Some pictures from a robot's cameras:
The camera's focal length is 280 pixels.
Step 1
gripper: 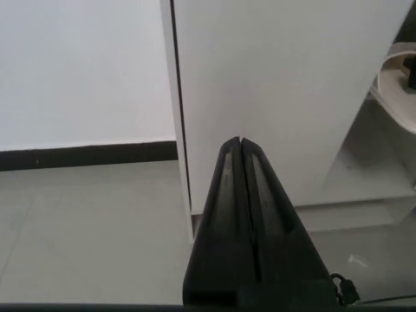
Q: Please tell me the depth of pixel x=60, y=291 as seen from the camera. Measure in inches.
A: 24.9 inches
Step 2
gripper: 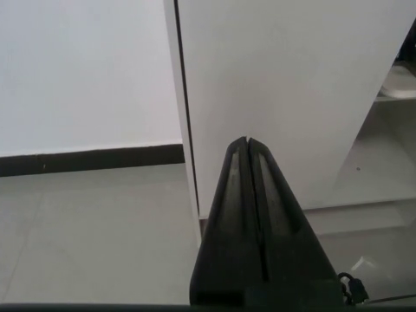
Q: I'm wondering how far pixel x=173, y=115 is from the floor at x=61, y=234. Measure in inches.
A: 16.3 inches
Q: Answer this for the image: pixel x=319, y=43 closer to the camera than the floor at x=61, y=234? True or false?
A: true
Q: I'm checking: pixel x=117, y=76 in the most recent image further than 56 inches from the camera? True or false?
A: false
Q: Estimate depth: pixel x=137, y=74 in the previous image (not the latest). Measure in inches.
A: 25.9 inches
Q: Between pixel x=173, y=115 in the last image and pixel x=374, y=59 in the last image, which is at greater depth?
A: pixel x=173, y=115 in the last image
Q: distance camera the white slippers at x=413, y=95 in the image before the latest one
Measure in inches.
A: 16.8 inches
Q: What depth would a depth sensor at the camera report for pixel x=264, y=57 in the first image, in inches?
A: 13.4 inches
